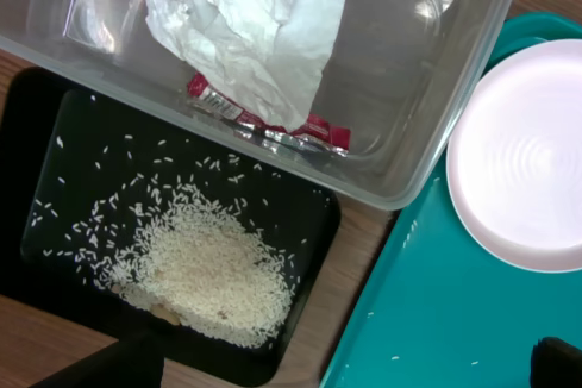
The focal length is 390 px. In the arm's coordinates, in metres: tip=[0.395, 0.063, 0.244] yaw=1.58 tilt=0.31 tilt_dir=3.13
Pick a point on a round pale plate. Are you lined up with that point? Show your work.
Round pale plate: at (565, 148)
Spot straight below the gripper: (345, 213)
Error right in the image: about 0.187 m
Error up in the image: about 0.059 m
Image right, in the arm's axes = (cos(yaw), sin(yaw)) = (cos(1.58), sin(1.58)) = (-0.009, 1.000)
Image up, in the arm's axes = (-sin(yaw), cos(yaw)) = (-1.000, -0.009)
Move = error right * image right + error up * image up = 0.187 * (-0.009, 1.000) + 0.059 * (-1.000, -0.009) = (-0.061, 0.186) m
Goal = tip + move = (0.395, 0.063) + (-0.061, 0.186) = (0.334, 0.249) m
Distance to move = sqrt((-0.061)^2 + 0.186^2) = 0.196 m
Lined up (within 0.02 m)? 0.196 >= 0.02, so no
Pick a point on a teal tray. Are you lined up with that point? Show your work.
Teal tray: at (455, 314)
Spot straight below the gripper: (345, 213)
Error right in the image: about 0.101 m
Error up in the image: about -0.092 m
Image right, in the arm's axes = (cos(yaw), sin(yaw)) = (cos(1.58), sin(1.58)) = (-0.009, 1.000)
Image up, in the arm's axes = (-sin(yaw), cos(yaw)) = (-1.000, -0.009)
Move = error right * image right + error up * image up = 0.101 * (-0.009, 1.000) + (-0.092) * (-1.000, -0.009) = (0.091, 0.102) m
Goal = tip + move = (0.395, 0.063) + (0.091, 0.102) = (0.486, 0.165) m
Distance to move = sqrt(0.091^2 + 0.102^2) = 0.137 m
Lined up (within 0.02 m)? 0.137 >= 0.02, so no
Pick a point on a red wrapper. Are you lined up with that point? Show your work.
Red wrapper: at (317, 132)
Spot straight below the gripper: (345, 213)
Error right in the image: about -0.021 m
Error up in the image: about 0.067 m
Image right, in the arm's axes = (cos(yaw), sin(yaw)) = (cos(1.58), sin(1.58)) = (-0.009, 1.000)
Image up, in the arm's axes = (-sin(yaw), cos(yaw)) = (-1.000, -0.009)
Move = error right * image right + error up * image up = -0.021 * (-0.009, 1.000) + 0.067 * (-1.000, -0.009) = (-0.067, -0.022) m
Goal = tip + move = (0.395, 0.063) + (-0.067, -0.022) = (0.328, 0.041) m
Distance to move = sqrt((-0.067)^2 + (-0.022)^2) = 0.071 m
Lined up (within 0.02 m)? 0.071 >= 0.02, so no
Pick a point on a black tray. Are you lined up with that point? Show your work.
Black tray: at (39, 281)
Spot straight below the gripper: (345, 213)
Error right in the image: about -0.276 m
Error up in the image: about -0.063 m
Image right, in the arm's axes = (cos(yaw), sin(yaw)) = (cos(1.58), sin(1.58)) = (-0.009, 1.000)
Image up, in the arm's axes = (-sin(yaw), cos(yaw)) = (-1.000, -0.009)
Move = error right * image right + error up * image up = -0.276 * (-0.009, 1.000) + (-0.063) * (-1.000, -0.009) = (0.065, -0.275) m
Goal = tip + move = (0.395, 0.063) + (0.065, -0.275) = (0.460, -0.212) m
Distance to move = sqrt(0.065^2 + (-0.275)^2) = 0.283 m
Lined up (within 0.02 m)? 0.283 >= 0.02, so no
